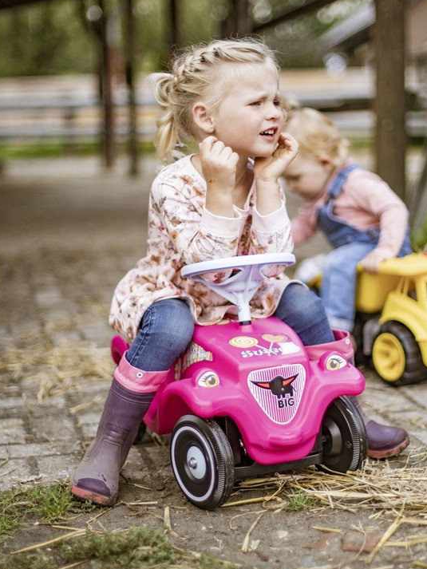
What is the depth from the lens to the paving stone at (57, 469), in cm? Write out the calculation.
Edges: (33, 462), (75, 462)
Real span across the line of sight ~ 13.1 cm
Span in pixels = 75 - 33 = 42 px
Focal length ~ 860 px
Distance = focal length * real span / span in pixels = 860 * 13.1 / 42 = 268.2 cm
